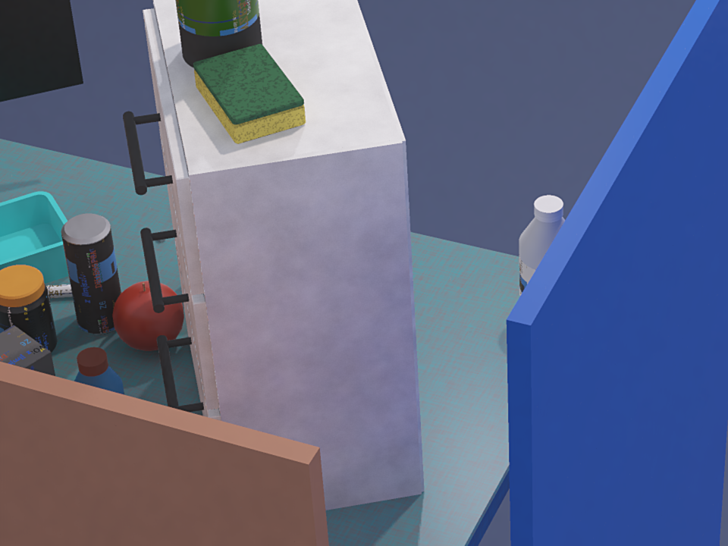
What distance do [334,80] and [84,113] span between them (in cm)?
226.9

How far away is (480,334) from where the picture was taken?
2.373 m

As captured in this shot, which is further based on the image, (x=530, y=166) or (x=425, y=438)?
(x=530, y=166)

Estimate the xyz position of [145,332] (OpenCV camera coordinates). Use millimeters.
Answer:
(-234, 64, 2338)

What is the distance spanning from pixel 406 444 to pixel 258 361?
0.632 feet

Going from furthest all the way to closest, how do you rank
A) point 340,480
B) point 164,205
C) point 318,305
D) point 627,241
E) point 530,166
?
point 530,166
point 164,205
point 340,480
point 318,305
point 627,241

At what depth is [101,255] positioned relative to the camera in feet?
7.676

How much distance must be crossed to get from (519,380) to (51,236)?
97.6cm

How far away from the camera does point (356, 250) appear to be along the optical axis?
1.982m

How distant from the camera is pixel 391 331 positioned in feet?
6.721

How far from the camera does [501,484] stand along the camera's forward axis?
219.6cm

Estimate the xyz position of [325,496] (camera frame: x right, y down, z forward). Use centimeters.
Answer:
(-3.8, 22.1, 216.5)

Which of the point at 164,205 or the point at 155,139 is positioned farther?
the point at 155,139

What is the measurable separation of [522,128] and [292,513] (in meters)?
2.459

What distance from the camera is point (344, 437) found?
212.0 cm

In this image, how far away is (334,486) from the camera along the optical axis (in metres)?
2.159

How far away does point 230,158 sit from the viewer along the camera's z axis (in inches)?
75.35

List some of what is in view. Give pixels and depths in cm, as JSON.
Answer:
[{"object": "sponge", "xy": [249, 93], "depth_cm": 194.2}]
